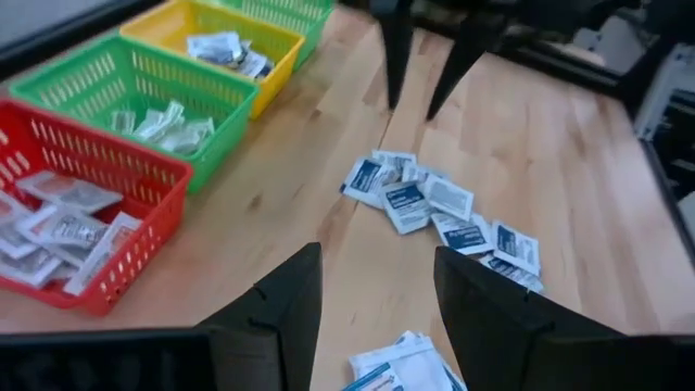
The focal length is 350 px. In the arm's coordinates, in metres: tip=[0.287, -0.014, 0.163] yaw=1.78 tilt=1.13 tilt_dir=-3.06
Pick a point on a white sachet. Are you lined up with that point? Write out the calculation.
White sachet: at (515, 244)
Going straight down, the gripper lands: below the picture
Gap right in the picture ~ 0.190 m
Gap up in the picture ~ 0.140 m
Picture right, in the arm's axes = (cos(yaw), sin(yaw)) = (cos(1.78), sin(1.78)) = (-0.208, 0.978)
Picture up, in the arm's axes = (-sin(yaw), cos(yaw)) = (-0.978, -0.208)
Move = gap right * picture right + gap up * picture up = 0.190 * (-0.208, 0.978) + 0.140 * (-0.978, -0.208) = (-0.176, 0.157) m
Goal = tip + move = (0.287, -0.014) + (-0.176, 0.157) = (0.111, 0.143) m
Length of the move = sqrt((-0.176)**2 + 0.157**2) = 0.236 m
Lined up (within 0.02 m)? 0.236 >= 0.02, so no
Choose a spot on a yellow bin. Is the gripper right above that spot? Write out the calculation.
Yellow bin: at (179, 20)
Going straight down, the gripper lands: below the picture
Gap right in the picture ~ -0.185 m
Gap up in the picture ~ 0.362 m
Picture right, in the arm's axes = (cos(yaw), sin(yaw)) = (cos(1.78), sin(1.78)) = (-0.208, 0.978)
Picture up, in the arm's axes = (-sin(yaw), cos(yaw)) = (-0.978, -0.208)
Move = gap right * picture right + gap up * picture up = -0.185 * (-0.208, 0.978) + 0.362 * (-0.978, -0.208) = (-0.316, -0.256) m
Goal = tip + move = (0.287, -0.014) + (-0.316, -0.256) = (-0.029, -0.270) m
Length of the move = sqrt((-0.316)**2 + (-0.256)**2) = 0.407 m
Lined up (within 0.02 m)? 0.407 >= 0.02, so no
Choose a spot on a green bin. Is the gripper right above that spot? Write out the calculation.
Green bin: at (116, 75)
Going straight down, the gripper lands: below the picture
Gap right in the picture ~ -0.210 m
Gap up in the picture ~ 0.256 m
Picture right, in the arm's axes = (cos(yaw), sin(yaw)) = (cos(1.78), sin(1.78)) = (-0.208, 0.978)
Picture up, in the arm's axes = (-sin(yaw), cos(yaw)) = (-0.978, -0.208)
Move = gap right * picture right + gap up * picture up = -0.210 * (-0.208, 0.978) + 0.256 * (-0.978, -0.208) = (-0.207, -0.259) m
Goal = tip + move = (0.287, -0.014) + (-0.207, -0.259) = (0.080, -0.273) m
Length of the move = sqrt((-0.207)**2 + (-0.259)**2) = 0.332 m
Lined up (within 0.02 m)? 0.332 >= 0.02, so no
